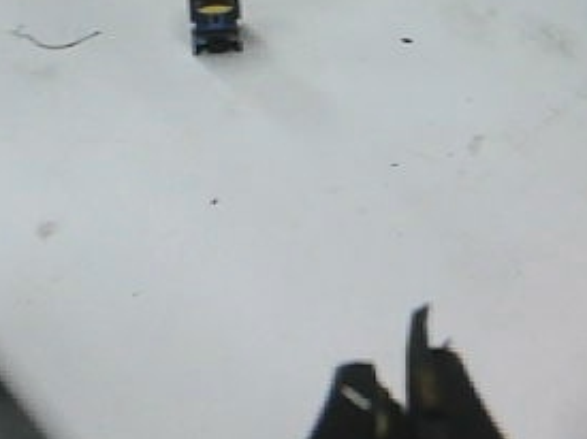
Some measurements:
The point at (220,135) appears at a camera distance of 566 mm.
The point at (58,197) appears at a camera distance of 538 mm.
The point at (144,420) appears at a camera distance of 456 mm.
